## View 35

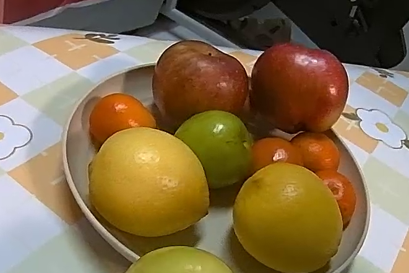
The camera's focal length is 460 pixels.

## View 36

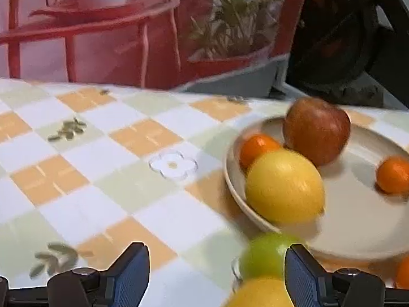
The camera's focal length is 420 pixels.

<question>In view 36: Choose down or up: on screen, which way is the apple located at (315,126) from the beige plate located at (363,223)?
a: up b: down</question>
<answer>a</answer>
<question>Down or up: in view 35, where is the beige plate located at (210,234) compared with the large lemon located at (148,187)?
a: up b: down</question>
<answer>b</answer>
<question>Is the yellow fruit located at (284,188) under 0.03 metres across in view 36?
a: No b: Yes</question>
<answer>a</answer>
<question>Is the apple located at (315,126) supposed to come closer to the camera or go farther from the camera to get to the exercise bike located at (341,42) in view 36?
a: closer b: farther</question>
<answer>b</answer>
